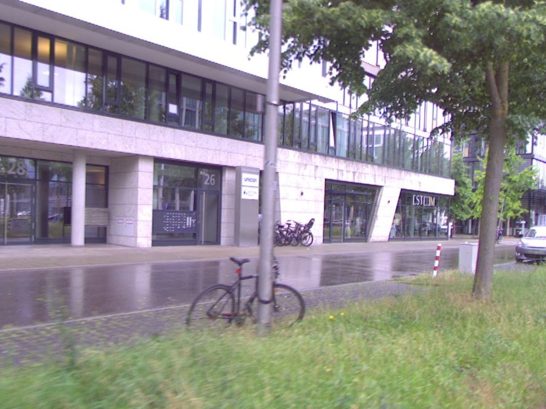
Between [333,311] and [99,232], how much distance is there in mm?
16329

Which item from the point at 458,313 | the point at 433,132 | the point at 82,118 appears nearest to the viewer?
the point at 458,313

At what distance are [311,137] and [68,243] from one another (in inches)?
680

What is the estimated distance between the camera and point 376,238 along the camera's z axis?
32471 millimetres

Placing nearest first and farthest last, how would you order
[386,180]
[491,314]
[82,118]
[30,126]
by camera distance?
[491,314], [30,126], [82,118], [386,180]

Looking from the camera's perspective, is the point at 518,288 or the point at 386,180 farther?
the point at 386,180

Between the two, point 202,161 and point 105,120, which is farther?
point 202,161

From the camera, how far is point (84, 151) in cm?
1816

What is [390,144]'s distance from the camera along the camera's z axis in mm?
34069

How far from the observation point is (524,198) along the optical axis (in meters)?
66.1

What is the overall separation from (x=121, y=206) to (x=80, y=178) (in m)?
2.42

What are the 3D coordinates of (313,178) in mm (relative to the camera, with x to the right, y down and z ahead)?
(2015, -1251, 27453)

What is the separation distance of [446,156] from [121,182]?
5888cm

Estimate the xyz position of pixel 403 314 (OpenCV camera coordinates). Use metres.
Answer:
(1.66, 1.37, 6.86)

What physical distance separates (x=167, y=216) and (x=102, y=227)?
2.82 metres

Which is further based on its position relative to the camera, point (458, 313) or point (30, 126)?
point (30, 126)

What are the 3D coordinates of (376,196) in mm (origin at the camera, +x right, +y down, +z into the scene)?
(6310, -470, 33186)

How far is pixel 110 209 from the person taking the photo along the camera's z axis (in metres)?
20.5

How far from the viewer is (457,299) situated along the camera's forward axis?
8.07 m

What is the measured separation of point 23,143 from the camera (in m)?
17.0

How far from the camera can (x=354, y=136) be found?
3090cm

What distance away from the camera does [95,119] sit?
1767cm

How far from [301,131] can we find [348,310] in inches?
816
